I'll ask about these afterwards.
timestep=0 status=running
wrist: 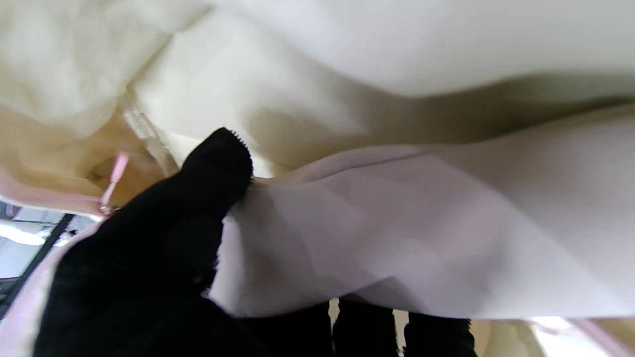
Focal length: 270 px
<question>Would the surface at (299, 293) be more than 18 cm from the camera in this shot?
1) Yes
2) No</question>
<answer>2) No</answer>
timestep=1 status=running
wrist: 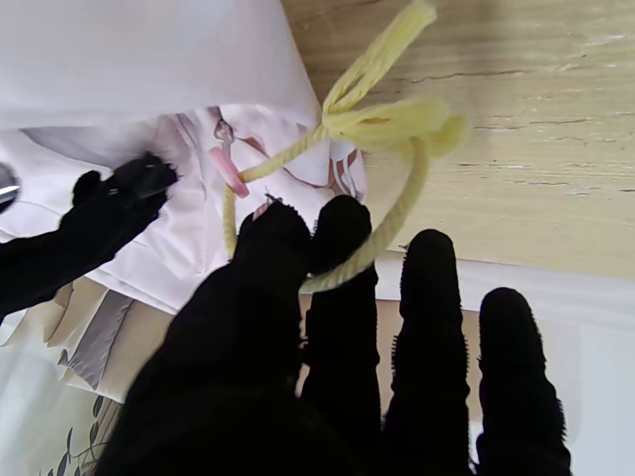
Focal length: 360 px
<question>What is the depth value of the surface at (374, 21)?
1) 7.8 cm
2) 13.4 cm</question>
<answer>2) 13.4 cm</answer>
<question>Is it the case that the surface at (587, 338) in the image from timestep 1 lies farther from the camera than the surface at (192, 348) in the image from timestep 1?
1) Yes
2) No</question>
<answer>1) Yes</answer>
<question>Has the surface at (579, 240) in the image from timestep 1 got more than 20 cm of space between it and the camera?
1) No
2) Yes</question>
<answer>2) Yes</answer>
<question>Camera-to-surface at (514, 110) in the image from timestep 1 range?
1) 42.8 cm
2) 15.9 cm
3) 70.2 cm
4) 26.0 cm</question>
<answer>2) 15.9 cm</answer>
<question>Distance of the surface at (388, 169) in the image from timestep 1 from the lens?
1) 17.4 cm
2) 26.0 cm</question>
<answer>2) 26.0 cm</answer>
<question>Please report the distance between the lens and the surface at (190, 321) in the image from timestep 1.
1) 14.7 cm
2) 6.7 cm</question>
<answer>2) 6.7 cm</answer>
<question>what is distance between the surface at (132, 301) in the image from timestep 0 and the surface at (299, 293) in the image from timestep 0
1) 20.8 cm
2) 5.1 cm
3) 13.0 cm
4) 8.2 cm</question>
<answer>2) 5.1 cm</answer>
